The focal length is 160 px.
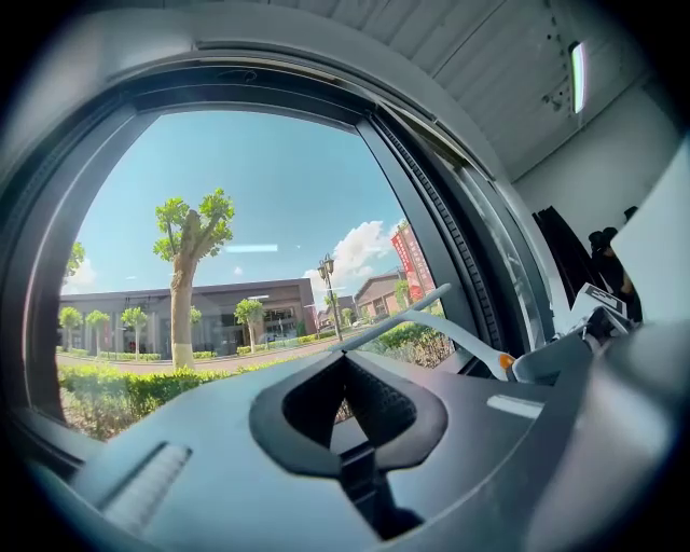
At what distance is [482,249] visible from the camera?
0.792ft

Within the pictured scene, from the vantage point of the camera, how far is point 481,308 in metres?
0.218

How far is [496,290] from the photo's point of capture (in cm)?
22.0

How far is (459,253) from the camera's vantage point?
0.808 feet
